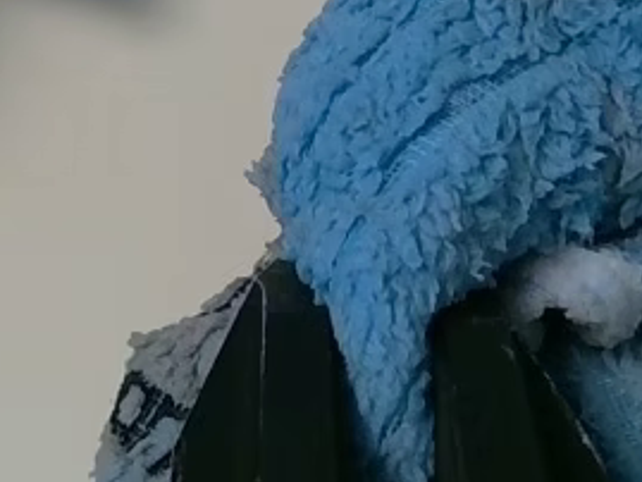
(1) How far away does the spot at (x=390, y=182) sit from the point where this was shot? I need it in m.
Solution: Approx. 0.103 m
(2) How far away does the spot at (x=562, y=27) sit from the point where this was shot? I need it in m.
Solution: Approx. 0.107 m
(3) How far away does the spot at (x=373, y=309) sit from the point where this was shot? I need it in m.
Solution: Approx. 0.102 m
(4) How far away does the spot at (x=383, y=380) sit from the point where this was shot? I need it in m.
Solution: Approx. 0.102 m
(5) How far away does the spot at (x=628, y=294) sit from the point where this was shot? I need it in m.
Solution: Approx. 0.115 m
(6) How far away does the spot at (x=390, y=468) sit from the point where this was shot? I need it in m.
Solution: Approx. 0.099 m
